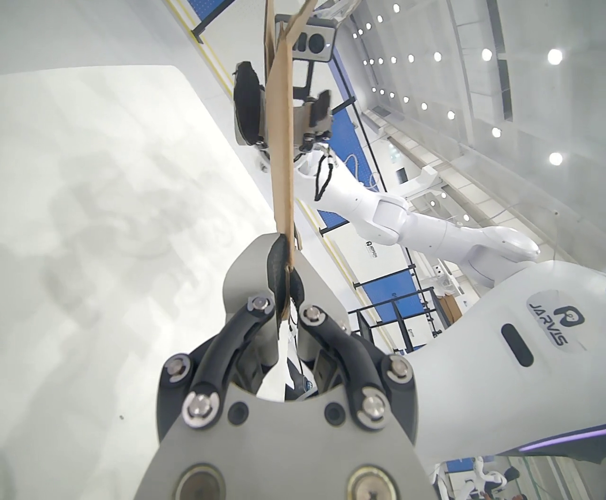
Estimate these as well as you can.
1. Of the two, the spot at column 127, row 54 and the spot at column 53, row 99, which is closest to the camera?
The spot at column 53, row 99
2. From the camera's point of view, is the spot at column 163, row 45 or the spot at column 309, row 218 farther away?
The spot at column 309, row 218
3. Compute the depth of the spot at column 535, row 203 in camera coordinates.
About 3.35 m
